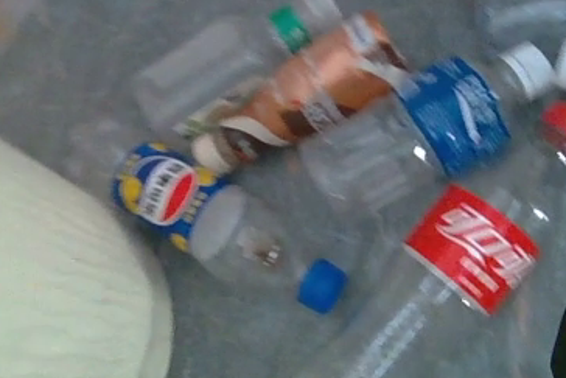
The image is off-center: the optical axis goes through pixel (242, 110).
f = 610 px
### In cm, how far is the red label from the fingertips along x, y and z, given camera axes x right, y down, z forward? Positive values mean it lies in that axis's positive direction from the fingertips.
[12.0, 3.6, 23.7]

